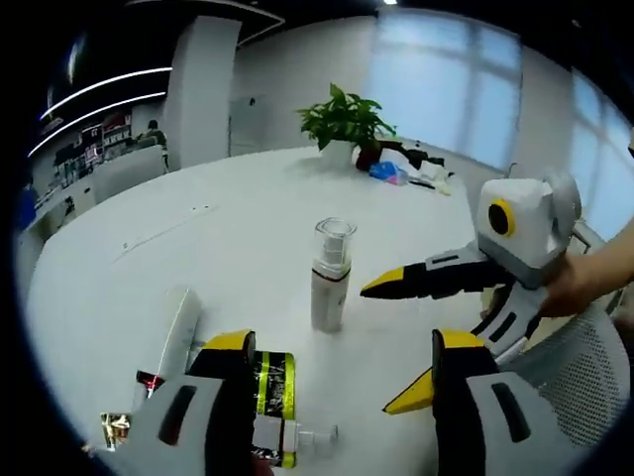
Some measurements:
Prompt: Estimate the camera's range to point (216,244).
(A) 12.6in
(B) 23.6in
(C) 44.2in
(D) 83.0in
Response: (A) 12.6in

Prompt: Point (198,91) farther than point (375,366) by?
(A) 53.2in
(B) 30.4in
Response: (A) 53.2in

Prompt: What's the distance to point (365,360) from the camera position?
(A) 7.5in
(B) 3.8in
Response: (A) 7.5in

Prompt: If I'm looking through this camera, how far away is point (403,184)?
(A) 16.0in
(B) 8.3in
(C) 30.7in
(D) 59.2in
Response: (C) 30.7in

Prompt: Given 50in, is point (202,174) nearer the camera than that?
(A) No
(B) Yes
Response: (B) Yes

